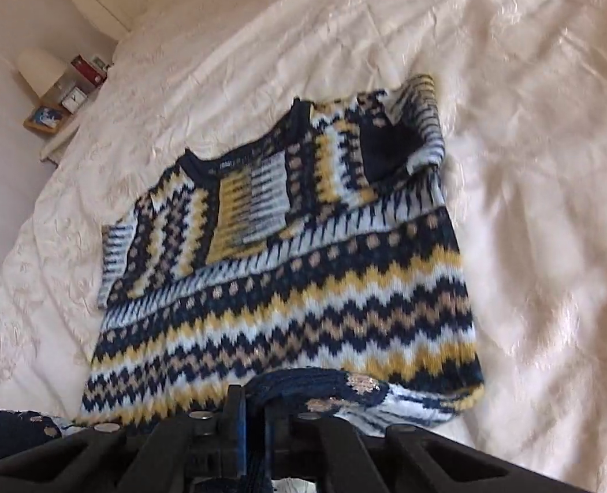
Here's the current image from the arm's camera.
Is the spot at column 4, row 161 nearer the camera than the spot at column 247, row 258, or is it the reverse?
spot at column 247, row 258
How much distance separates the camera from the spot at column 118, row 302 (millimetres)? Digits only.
455
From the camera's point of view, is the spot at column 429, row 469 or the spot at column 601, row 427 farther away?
spot at column 601, row 427
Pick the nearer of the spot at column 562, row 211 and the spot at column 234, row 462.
spot at column 234, row 462
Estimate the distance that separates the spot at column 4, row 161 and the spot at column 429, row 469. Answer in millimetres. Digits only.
2038
